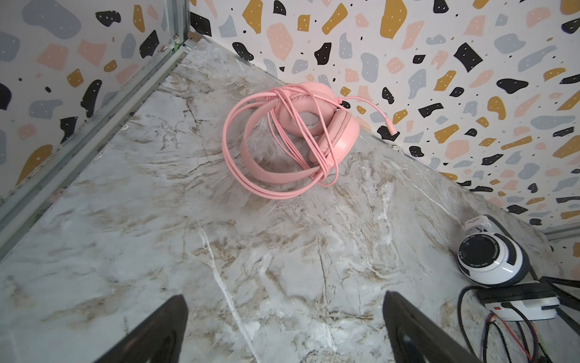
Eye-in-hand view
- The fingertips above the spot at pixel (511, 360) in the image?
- yes
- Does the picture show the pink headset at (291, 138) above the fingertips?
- yes
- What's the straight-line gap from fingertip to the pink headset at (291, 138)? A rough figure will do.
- 34 cm
